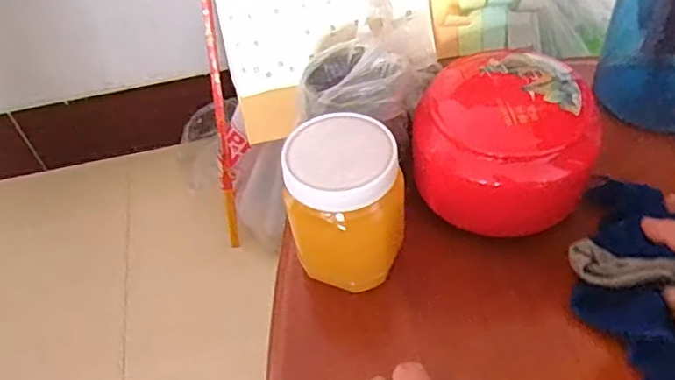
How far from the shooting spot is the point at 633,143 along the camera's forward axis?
505 millimetres

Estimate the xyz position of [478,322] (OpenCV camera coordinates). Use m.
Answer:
(0.095, 0.090, 0.403)

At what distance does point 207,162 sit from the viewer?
99.8 centimetres

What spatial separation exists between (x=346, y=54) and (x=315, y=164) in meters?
0.112

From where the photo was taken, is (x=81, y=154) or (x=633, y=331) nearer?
(x=633, y=331)

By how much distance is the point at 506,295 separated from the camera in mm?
413

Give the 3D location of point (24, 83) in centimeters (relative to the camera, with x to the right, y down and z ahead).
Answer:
(-52.6, -17.9, 100.3)

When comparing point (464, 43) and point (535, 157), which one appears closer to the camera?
point (535, 157)

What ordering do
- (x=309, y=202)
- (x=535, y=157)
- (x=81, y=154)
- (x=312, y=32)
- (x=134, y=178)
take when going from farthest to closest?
(x=81, y=154) > (x=134, y=178) > (x=312, y=32) > (x=535, y=157) > (x=309, y=202)

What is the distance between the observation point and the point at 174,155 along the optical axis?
1.085 metres

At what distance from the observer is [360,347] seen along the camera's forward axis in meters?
0.400

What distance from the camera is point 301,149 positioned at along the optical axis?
0.366 metres

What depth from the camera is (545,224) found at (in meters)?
0.418

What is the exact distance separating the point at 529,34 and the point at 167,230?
63.9 centimetres

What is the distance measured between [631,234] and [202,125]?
0.850 meters

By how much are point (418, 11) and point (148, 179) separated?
697 mm

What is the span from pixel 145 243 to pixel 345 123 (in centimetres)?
70.3

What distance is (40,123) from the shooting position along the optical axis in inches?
41.47

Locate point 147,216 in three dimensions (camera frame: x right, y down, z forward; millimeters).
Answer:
(-320, 45, 1006)

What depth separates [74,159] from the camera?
113.9 cm

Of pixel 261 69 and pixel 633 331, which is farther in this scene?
pixel 261 69

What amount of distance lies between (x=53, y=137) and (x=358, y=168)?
2.965 ft

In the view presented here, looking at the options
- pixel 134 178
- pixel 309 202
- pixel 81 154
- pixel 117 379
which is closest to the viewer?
pixel 309 202
